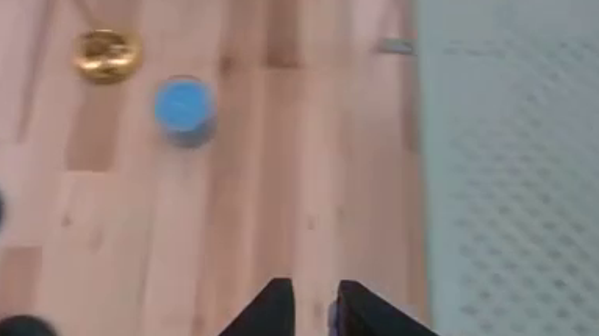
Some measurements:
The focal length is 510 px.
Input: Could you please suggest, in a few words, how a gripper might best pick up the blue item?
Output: From above, gently gripping its sides.
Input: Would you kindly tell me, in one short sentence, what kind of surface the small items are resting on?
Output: They are on a light wooden surface made of joined strips.
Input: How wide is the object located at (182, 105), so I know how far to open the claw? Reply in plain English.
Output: To grasp the object located at (182, 105), the gripper must open about 2.0 inches.
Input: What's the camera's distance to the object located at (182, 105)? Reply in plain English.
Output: The object located at (182, 105) appears at a camera distance of 17.3 inches.
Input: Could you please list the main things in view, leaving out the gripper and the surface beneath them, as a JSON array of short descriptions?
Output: ["shiny gold round object", "cylindrical object with a blue top", "pale grey-green panel with a pattern of small marks", "small grey object beside the panel", "dark rounded objects at the left edge"]
